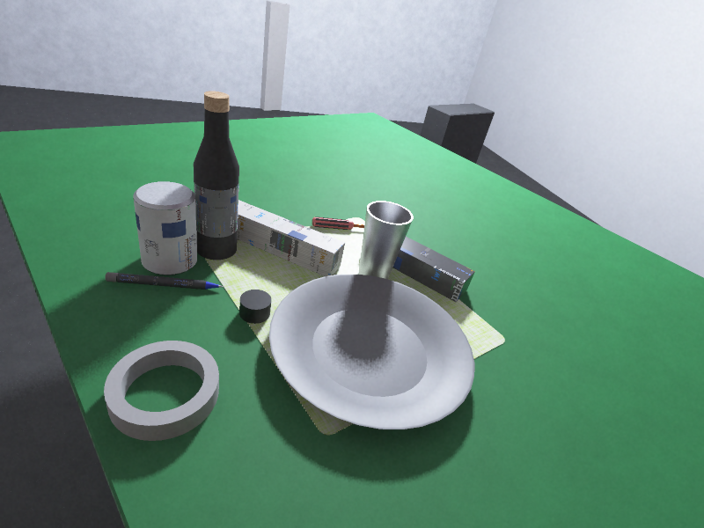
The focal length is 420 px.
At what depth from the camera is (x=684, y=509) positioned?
1.426 feet

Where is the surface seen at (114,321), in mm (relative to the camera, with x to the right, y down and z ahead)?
(-281, 68, 498)

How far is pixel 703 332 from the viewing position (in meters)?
0.71

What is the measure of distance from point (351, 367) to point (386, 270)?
185mm

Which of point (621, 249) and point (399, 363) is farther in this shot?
point (621, 249)

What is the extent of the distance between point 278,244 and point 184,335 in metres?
0.21

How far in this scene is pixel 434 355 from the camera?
53.9cm

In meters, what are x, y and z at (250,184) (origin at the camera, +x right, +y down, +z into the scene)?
(-0.206, -0.161, 0.850)

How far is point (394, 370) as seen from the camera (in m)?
0.51

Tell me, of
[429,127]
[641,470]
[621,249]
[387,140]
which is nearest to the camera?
[641,470]

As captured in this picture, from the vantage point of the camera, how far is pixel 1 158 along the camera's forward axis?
29.64 inches

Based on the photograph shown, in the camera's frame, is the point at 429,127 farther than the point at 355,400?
Yes

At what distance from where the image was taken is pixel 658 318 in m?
0.72

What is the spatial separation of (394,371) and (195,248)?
12.75 inches

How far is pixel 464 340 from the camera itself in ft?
1.80

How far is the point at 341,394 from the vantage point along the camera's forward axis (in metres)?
0.46

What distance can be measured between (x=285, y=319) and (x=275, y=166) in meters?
0.52
